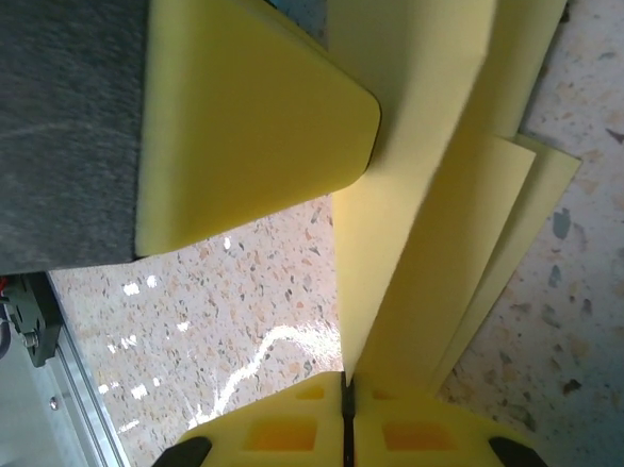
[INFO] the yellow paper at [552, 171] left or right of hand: Right.
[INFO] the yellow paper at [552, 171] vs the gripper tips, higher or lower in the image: Higher.
